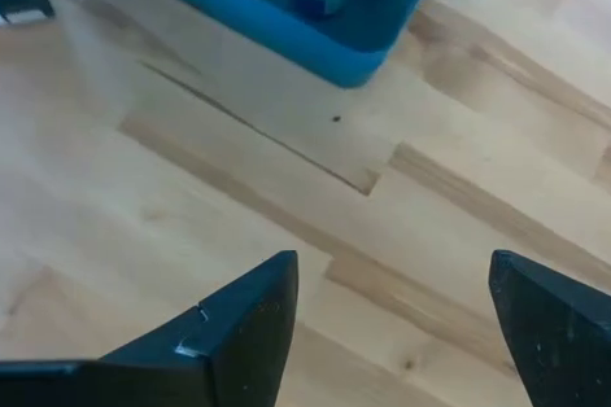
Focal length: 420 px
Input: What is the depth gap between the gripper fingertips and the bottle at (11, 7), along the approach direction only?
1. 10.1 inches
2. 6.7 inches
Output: 2
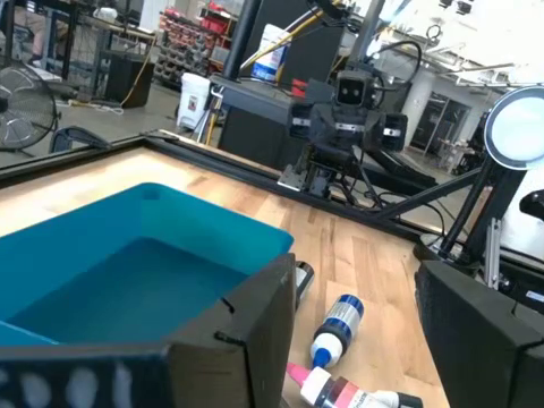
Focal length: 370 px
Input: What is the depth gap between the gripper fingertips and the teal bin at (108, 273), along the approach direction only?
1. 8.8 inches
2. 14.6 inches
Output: 1
